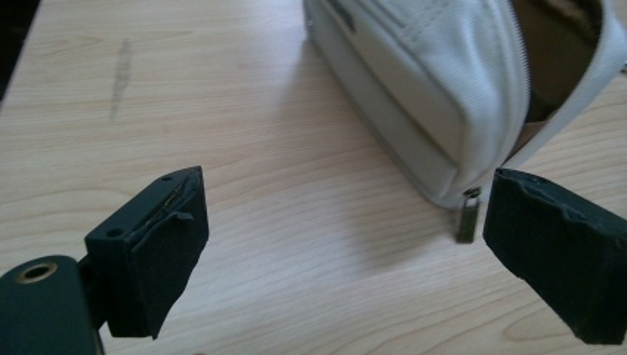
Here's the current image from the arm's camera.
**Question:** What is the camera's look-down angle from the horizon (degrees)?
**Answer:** 57

